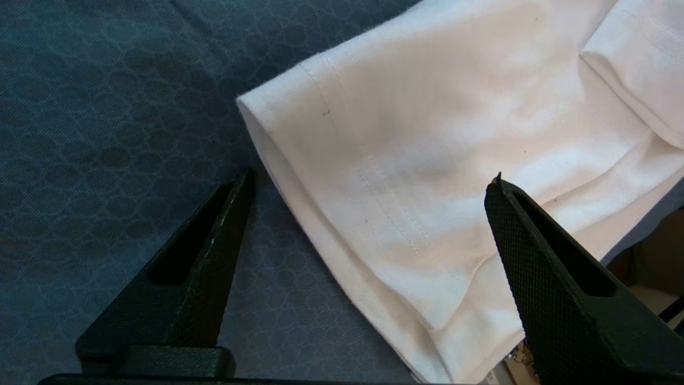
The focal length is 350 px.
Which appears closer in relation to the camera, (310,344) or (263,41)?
(263,41)

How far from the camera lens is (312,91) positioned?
102mm

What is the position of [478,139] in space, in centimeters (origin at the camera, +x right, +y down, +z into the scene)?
(5.4, -2.3, 13.9)

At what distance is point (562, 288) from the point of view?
0.077 m

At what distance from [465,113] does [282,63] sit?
2.82 inches

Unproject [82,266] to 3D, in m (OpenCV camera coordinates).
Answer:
(-0.073, 0.019, 0.097)

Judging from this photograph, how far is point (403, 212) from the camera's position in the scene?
0.434 feet

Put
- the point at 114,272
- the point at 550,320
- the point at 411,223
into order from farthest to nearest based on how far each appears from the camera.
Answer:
1. the point at 411,223
2. the point at 114,272
3. the point at 550,320

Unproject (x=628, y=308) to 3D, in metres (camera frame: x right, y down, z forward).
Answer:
(0.059, 0.023, 0.071)

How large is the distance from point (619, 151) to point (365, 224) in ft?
0.460

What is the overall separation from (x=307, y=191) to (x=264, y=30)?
0.176 feet

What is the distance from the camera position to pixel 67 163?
0.306 ft

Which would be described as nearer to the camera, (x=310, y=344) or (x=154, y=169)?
(x=154, y=169)

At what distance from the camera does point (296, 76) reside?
0.327 ft

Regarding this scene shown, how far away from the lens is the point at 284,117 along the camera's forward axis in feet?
0.330

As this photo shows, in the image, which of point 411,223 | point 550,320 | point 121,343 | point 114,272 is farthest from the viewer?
point 411,223

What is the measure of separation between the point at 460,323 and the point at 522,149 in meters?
0.082

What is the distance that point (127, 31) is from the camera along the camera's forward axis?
9.6 cm

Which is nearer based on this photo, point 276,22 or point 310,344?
point 276,22

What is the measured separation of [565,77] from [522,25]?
3.8 cm

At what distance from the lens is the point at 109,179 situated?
99 millimetres

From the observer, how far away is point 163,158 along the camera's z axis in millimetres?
105

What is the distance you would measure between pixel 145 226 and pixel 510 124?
143mm
